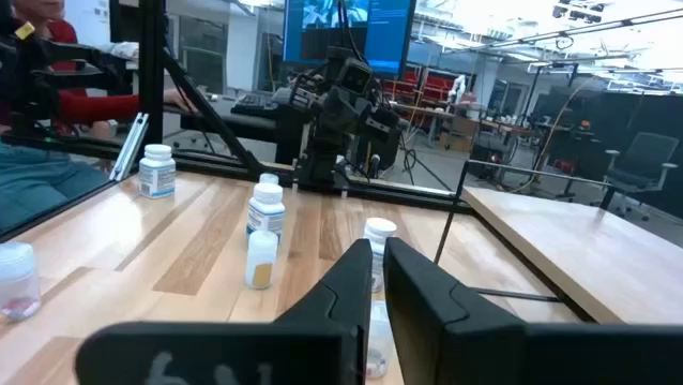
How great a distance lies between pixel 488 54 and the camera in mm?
3891

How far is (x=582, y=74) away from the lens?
374.1cm

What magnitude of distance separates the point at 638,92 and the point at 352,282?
4.343 m

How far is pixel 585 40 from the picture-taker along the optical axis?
3728 mm

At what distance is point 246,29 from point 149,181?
3369 mm

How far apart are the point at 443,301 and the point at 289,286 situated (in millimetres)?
338

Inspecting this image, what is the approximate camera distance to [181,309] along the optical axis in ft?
1.050

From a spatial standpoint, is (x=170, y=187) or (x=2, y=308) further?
(x=170, y=187)

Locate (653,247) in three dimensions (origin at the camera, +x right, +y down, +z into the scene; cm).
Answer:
(30.9, 5.4, 33.8)

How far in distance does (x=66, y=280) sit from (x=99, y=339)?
377 mm

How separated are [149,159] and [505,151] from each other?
3.527 metres

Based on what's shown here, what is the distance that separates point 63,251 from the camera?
1.184 ft

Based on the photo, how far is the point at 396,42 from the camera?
2.565 ft

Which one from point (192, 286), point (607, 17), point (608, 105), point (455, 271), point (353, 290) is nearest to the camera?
point (353, 290)

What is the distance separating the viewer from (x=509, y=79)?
12.905 feet

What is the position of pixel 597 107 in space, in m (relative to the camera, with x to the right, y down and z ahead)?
(2.539, -0.837, 3.392)

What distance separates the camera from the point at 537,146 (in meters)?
3.500

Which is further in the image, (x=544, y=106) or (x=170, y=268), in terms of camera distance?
(x=544, y=106)

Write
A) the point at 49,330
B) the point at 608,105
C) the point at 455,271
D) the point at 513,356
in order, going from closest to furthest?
the point at 513,356 < the point at 49,330 < the point at 455,271 < the point at 608,105

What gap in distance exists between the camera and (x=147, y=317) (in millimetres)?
302

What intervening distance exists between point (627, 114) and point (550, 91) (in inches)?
28.16

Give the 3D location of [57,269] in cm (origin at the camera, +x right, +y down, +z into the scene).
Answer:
(-27.4, 7.4, 33.4)

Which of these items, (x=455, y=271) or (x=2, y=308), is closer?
(x=2, y=308)
